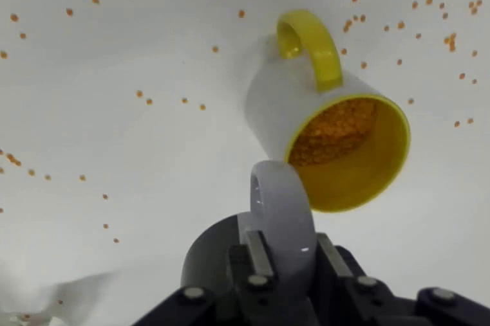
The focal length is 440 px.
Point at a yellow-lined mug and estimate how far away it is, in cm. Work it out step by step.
Location: (330, 128)
Opposite edges: (268, 62), (384, 188)
Span in the image = sqrt((384 - 268)^2 + (188 - 62)^2) = 171 px
True span: about 12.1 cm
Distance from the camera = focal length * true span / span in the image = 440 * 12.1 / 171 = 31.1 cm
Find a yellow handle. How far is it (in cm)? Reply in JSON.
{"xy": [301, 30], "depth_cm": 25.4}
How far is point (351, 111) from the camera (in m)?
0.286
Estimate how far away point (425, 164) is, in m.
0.404
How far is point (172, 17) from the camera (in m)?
0.298
